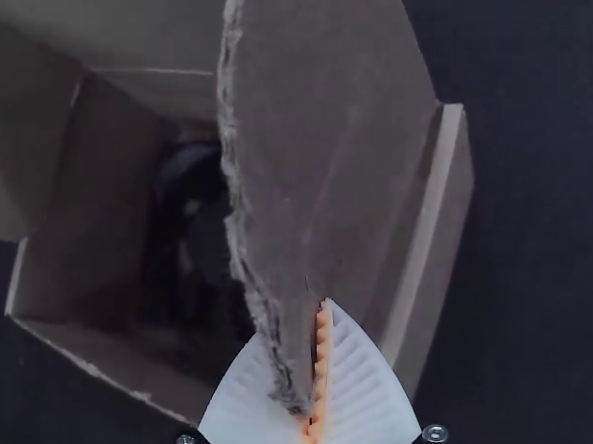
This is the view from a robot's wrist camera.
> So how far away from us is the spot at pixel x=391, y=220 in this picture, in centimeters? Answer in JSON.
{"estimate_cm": 15.9}
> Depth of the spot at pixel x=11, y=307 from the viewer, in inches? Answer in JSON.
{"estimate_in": 8.4}
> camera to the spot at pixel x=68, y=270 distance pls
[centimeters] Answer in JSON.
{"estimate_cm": 24.3}
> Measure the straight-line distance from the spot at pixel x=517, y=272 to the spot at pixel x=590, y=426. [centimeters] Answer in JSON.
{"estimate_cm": 8.6}
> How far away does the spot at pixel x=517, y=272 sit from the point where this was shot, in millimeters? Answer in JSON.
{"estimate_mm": 225}
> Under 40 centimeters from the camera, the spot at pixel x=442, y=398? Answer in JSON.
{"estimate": true}
